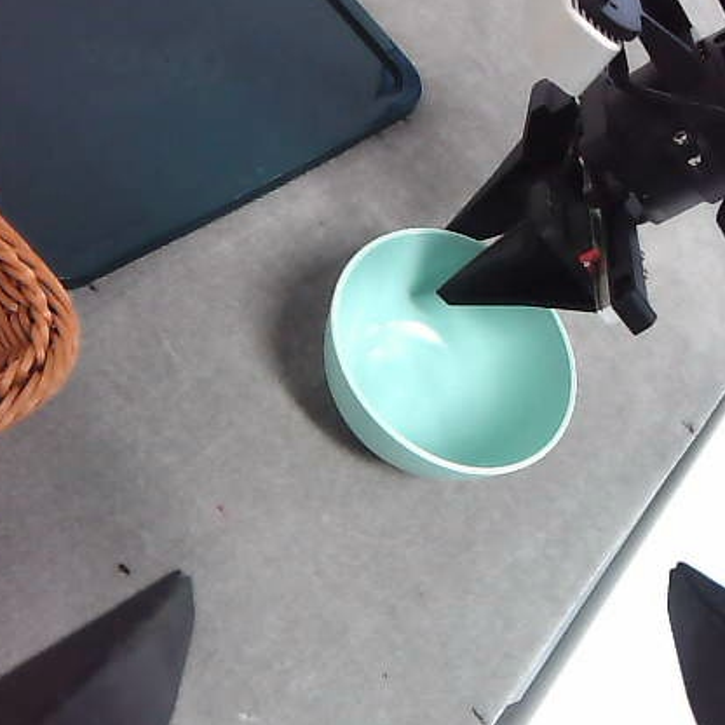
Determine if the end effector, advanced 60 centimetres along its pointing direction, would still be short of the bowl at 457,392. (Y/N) N
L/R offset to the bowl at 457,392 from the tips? right: 11 millimetres
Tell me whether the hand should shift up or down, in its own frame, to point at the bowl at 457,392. down
